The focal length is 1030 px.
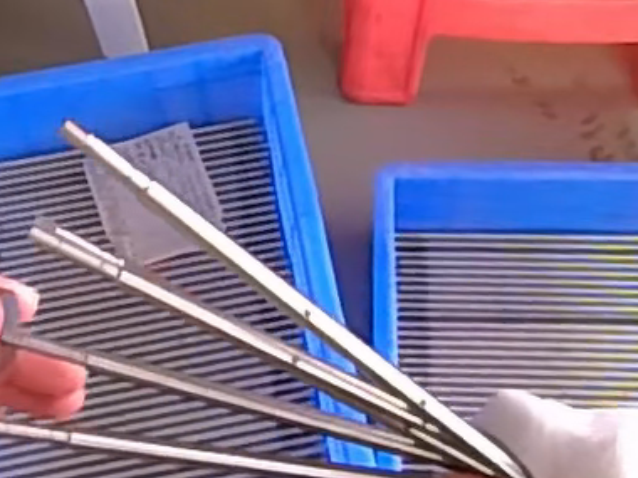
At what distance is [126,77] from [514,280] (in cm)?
36.7

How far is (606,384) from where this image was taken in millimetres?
855

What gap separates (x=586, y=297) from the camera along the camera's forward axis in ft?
2.877

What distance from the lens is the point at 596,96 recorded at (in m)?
0.972

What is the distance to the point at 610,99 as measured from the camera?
3.179 ft

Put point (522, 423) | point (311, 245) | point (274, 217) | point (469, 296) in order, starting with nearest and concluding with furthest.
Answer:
1. point (522, 423)
2. point (311, 245)
3. point (274, 217)
4. point (469, 296)

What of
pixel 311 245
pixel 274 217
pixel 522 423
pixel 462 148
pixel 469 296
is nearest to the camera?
pixel 522 423

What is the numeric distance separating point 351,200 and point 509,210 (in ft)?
0.586

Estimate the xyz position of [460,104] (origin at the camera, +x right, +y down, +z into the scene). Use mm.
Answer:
(134, -127, 981)

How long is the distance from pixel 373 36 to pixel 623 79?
250 millimetres

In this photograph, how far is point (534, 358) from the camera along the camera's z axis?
34.09 inches

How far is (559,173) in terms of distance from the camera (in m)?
0.828

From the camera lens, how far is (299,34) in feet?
3.272

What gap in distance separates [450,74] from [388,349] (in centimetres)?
33.1

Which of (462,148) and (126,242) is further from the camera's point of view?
(462,148)

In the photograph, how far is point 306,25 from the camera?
1.001m

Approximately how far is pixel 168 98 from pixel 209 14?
21.4cm

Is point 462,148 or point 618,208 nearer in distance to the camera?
point 618,208

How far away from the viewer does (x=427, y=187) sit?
826 mm

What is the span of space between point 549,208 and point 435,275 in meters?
0.111

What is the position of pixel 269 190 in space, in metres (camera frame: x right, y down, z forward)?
(-0.039, -0.038, 0.798)

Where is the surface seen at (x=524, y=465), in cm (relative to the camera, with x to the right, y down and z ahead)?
(6.5, 7.2, 33.1)

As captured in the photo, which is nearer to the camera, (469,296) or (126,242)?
(126,242)
